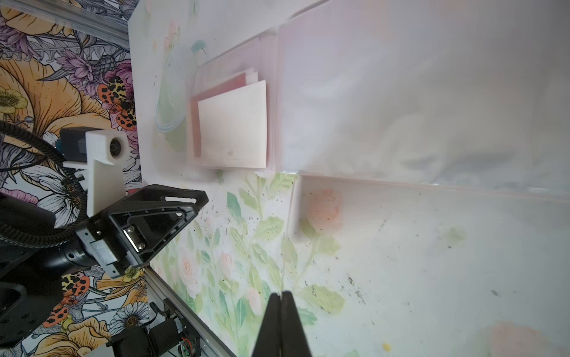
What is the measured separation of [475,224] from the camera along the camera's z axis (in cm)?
13.7

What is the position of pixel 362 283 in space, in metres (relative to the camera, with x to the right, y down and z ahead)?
(0.081, 0.088, 0.194)

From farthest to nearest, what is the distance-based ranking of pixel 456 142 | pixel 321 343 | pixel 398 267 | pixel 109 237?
pixel 321 343 → pixel 109 237 → pixel 398 267 → pixel 456 142

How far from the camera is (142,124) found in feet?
1.900

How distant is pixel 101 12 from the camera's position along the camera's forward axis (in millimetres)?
553

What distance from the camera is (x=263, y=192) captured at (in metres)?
0.273

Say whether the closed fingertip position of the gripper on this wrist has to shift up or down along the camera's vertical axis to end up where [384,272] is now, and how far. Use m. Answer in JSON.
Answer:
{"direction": "down", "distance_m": 0.021}

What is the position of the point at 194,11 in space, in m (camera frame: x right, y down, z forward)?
(-0.146, -0.281, 0.343)

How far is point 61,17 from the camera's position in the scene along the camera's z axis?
1.726 ft

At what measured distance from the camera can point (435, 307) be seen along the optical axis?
15.7 centimetres

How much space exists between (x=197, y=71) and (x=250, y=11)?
0.149m

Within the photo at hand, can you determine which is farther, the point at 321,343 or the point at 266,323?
the point at 321,343

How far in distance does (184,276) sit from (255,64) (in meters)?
0.469

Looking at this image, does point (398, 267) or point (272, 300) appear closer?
point (272, 300)

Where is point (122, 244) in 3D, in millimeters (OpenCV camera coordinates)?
(-169, 57, 214)

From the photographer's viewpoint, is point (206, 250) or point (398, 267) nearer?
point (398, 267)

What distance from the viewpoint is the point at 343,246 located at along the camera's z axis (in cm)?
20.4

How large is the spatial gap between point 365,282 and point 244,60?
28.8cm

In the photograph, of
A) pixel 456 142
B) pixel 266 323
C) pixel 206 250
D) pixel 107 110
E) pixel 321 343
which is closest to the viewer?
pixel 266 323

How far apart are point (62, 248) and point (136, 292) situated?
61.1cm

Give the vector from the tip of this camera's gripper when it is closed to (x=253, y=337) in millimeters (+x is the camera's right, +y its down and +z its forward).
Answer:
(-44, 178, 230)

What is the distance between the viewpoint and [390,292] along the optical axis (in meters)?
0.178

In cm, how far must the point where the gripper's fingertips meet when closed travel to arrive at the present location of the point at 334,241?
12.8

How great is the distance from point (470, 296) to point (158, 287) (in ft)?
2.459

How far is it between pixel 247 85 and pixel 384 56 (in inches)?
6.41

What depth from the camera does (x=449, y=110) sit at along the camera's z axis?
13.9 cm

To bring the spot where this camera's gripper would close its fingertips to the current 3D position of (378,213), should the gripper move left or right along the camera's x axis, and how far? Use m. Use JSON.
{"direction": "right", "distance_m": 0.087}
